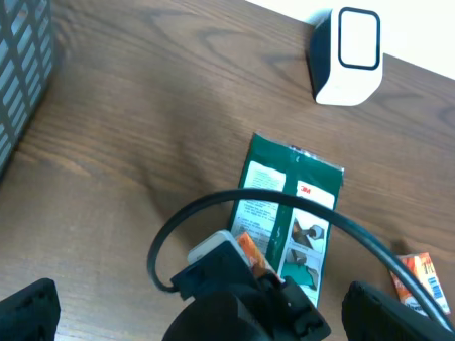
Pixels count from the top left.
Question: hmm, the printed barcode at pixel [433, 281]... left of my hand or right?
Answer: right

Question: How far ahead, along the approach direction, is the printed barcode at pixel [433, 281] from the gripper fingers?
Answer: 0.238 m

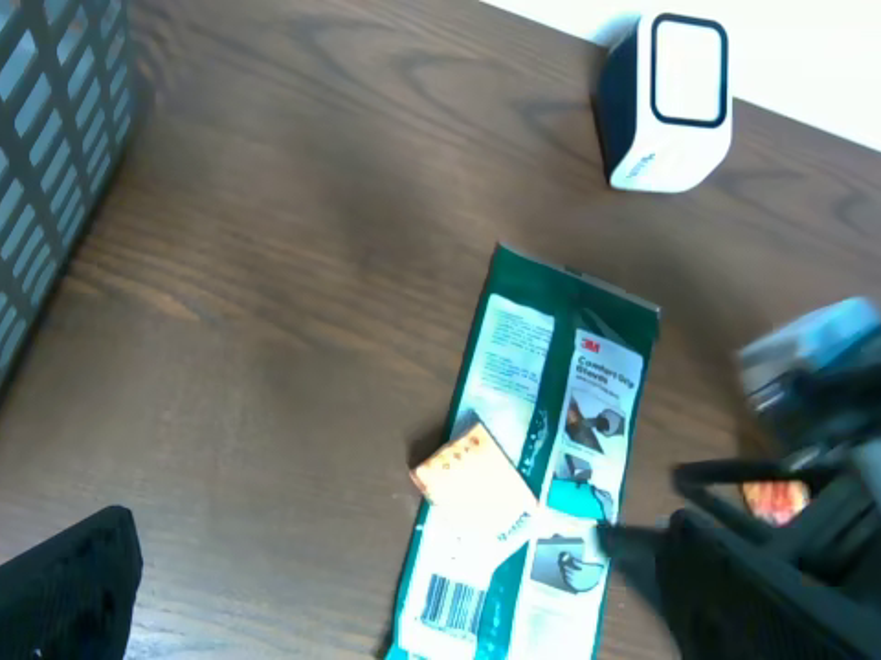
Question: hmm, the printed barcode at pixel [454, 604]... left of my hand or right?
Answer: right

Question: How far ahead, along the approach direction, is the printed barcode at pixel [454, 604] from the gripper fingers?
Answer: 0.183 m

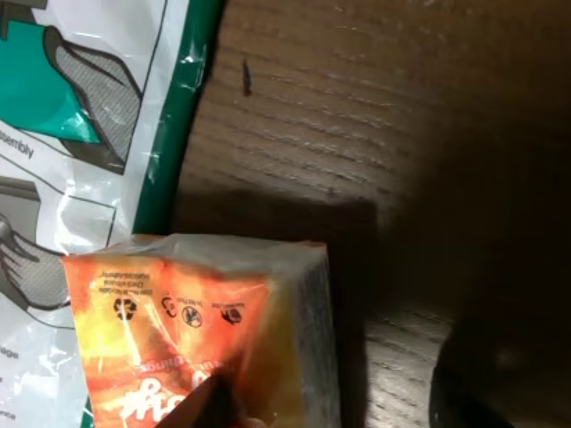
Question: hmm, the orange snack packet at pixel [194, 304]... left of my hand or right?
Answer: left

